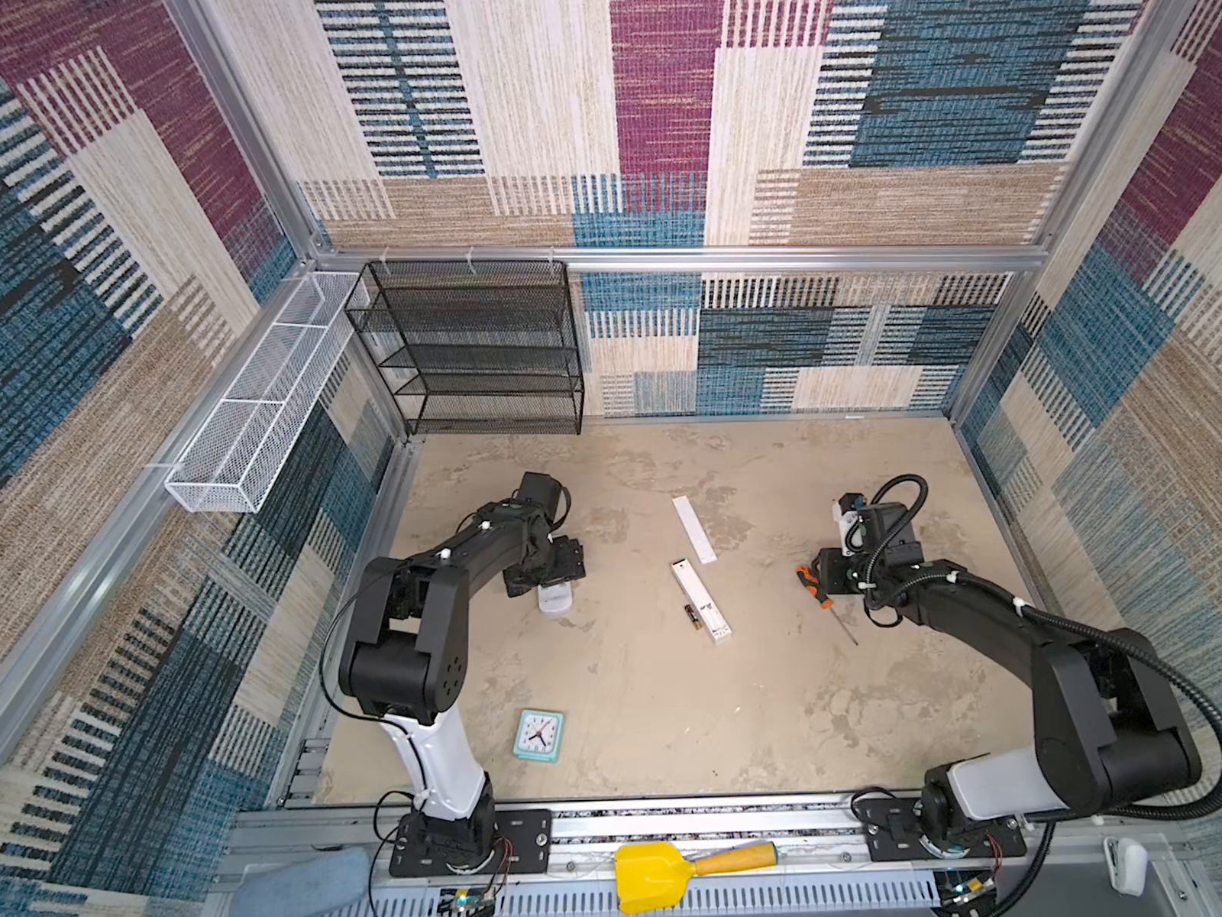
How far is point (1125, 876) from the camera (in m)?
0.700
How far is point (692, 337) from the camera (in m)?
1.135
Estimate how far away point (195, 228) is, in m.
0.723
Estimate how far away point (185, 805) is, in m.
0.687
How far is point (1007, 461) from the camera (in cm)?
112.4
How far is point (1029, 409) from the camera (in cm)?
104.8
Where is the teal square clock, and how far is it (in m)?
(538, 732), 0.814 m
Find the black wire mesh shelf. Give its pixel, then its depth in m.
(463, 347), 1.129 m
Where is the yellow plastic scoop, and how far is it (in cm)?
(651, 878), 71.2 cm
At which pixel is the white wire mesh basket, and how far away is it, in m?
(229, 468), 0.709 m
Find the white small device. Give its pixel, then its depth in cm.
(1127, 861), 70.4 cm
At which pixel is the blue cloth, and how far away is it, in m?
(306, 884), 0.685 m
